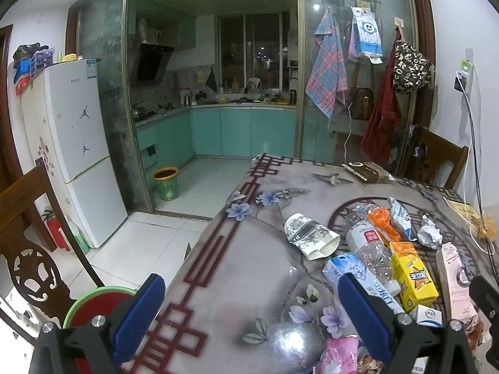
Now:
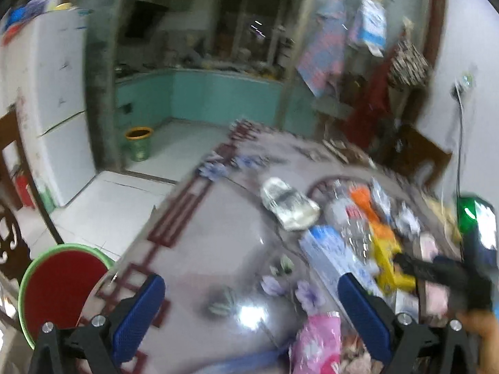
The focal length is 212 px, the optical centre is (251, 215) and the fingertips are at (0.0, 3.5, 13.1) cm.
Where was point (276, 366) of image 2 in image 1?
out of view
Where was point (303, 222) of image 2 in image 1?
[325, 251]
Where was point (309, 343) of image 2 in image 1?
[329, 363]
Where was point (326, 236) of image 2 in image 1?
[346, 262]
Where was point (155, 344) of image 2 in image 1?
[193, 371]
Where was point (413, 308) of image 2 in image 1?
[435, 321]
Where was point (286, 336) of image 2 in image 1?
[312, 358]
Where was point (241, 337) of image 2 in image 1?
[270, 362]
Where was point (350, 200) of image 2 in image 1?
[368, 223]
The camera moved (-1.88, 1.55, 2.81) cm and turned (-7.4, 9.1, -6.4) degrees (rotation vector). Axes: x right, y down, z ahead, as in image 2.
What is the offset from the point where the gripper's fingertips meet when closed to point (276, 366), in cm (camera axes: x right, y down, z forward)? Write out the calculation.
Match in image 1: out of view, so can't triangulate
Depth ≈ 18.3 cm
Right of the camera ≈ 2.7 cm
Down from the camera ≈ 16.2 cm
Offset = (right, down, depth) − fingertips = (2.7, 16.2, 18.3) − (0.0, 3.5, 13.1) = (2.7, 12.7, 5.2) cm
Between the fingers? no
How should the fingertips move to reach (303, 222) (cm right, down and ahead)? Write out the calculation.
Match in image 1: (325, 251)
Lens distortion: too large to triangulate
Depth ≈ 34.4 cm
Right of the camera ≈ 8.5 cm
Down from the camera ≈ 1.3 cm
Offset = (right, down, depth) − fingertips = (8.5, 1.3, 34.4) − (0.0, 3.5, 13.1) = (8.5, -2.2, 21.3) cm
Between the fingers? no
